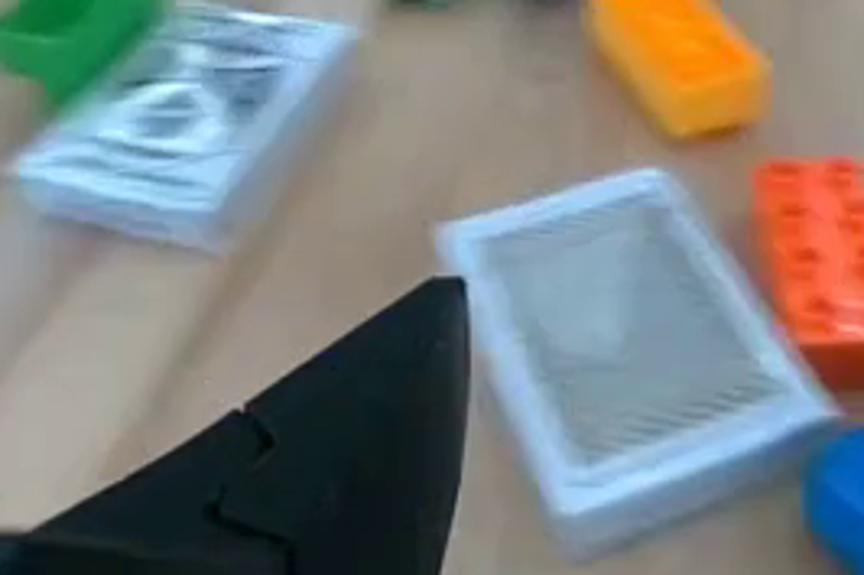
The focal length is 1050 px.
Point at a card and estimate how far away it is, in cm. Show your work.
Location: (631, 342)
Edge pixels: (494, 404), (748, 289)
Size in the image = sqrt((748 - 494)**2 + (404 - 289)**2) = 279 px
Physical size ~ 6.8 cm
Distance = focal length * physical size / size in the image = 1050 * 6.8 / 279 = 25.6 cm
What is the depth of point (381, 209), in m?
0.314
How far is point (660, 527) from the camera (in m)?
0.233
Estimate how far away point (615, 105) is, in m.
0.346
